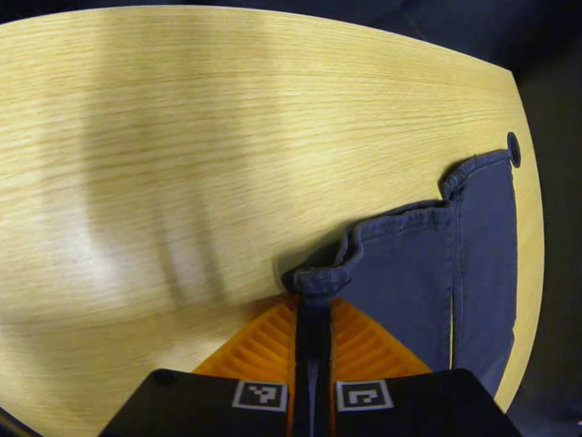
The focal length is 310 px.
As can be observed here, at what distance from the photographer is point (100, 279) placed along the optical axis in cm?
10.8

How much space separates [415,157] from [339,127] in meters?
0.077

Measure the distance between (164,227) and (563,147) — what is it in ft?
2.005

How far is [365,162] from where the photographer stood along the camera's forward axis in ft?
0.596

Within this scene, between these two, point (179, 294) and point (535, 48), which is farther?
point (535, 48)

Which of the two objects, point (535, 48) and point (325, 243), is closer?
point (325, 243)

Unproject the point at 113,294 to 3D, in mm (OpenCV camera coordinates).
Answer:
(-76, 40, 111)

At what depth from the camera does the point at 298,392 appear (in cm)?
7.8

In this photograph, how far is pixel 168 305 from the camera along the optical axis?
0.124 metres

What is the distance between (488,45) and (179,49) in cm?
61.4

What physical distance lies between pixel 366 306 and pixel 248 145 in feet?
0.411

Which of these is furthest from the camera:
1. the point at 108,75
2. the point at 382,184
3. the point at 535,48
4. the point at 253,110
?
the point at 535,48

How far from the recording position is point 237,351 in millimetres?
102

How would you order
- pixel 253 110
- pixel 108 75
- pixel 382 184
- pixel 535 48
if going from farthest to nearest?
pixel 535 48
pixel 382 184
pixel 253 110
pixel 108 75

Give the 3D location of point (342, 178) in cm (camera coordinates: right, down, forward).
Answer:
(3.0, -2.6, 17.2)

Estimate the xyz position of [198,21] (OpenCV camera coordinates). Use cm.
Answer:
(-5.0, -10.9, 11.7)

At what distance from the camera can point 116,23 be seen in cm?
9.6

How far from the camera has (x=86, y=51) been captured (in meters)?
0.093

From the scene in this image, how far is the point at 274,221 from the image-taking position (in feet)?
0.495

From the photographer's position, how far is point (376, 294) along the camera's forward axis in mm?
180

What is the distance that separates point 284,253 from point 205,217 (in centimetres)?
4.6
